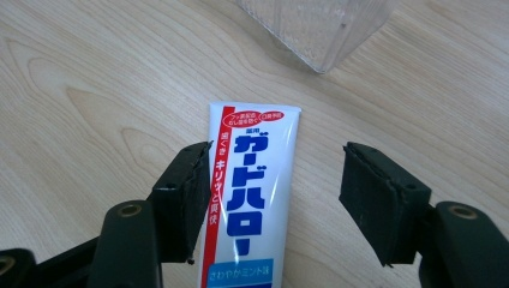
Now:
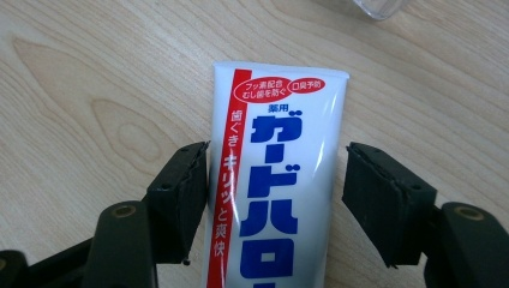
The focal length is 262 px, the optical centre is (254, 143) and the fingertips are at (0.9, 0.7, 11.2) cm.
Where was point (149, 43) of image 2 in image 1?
[163, 90]
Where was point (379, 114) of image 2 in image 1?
[324, 135]
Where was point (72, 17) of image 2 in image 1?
[110, 73]
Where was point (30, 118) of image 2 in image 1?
[76, 142]
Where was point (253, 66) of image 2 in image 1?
[236, 104]
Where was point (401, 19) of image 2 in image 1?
[336, 73]
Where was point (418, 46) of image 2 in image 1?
[348, 90]
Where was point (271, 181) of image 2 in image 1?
[247, 176]
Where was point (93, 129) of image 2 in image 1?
[121, 148]
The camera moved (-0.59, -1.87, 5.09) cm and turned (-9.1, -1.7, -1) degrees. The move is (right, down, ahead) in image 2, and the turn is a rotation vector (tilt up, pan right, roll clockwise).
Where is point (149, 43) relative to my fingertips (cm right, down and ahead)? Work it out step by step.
Match in image 1: (163, 90)
Lens distortion: small
Without the rotation = (163, 90) rotated by (9.1, 1.7, 1) degrees = (169, 44)
Parallax in x = 169 − 149 = 20 px
Pixels from centre = 169 − 254 = -85 px
Depth = (focal length × move right − pixels from centre × move ahead) ÷ parallax = (262 × (-0.59) − (-85) × 5.09) ÷ 20 = (-154.58 − (-432.65)) ÷ 20 = 278.07 ÷ 20 = 13.9 cm
Right of the camera = (x − centre x) × depth ÷ focal length = (149 − 254) × 13.9 ÷ 262 = -5.6 cm
Down from the camera = (y − centre y) × depth ÷ focal length = (43 − 143) × 13.9 ÷ 262 = -5.3 cm
Offset = (right, down, depth) − fingertips = (-5.6, -5.3, 13.9) − (0.9, 0.7, 11.2) = (-6.5, -6.0, 2.7) cm
Between the fingers? no
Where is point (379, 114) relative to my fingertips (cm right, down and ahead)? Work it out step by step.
Match in image 1: (324, 135)
Lens distortion: small
Without the rotation = (324, 135) rotated by (9.1, 1.7, 1) degrees = (334, 94)
Parallax in x = 334 − 379 = -45 px
Pixels from centre = 334 − 254 = 80 px
Depth = (focal length × move right − pixels from centre × move ahead) ÷ parallax = (262 × (-0.59) − 80 × 5.09) ÷ (-45) = (-154.58 − 407.2) ÷ (-45) = -561.78 ÷ (-45) = 12.5 cm
Right of the camera = (x − centre x) × depth ÷ focal length = (379 − 254) × 12.5 ÷ 262 = 6.0 cm
Down from the camera = (y − centre y) × depth ÷ focal length = (114 − 143) × 12.5 ÷ 262 = -1.4 cm
Offset = (right, down, depth) − fingertips = (6.0, -1.4, 12.5) − (0.9, 0.7, 11.2) = (5.1, -2.1, 1.3) cm
Between the fingers? no
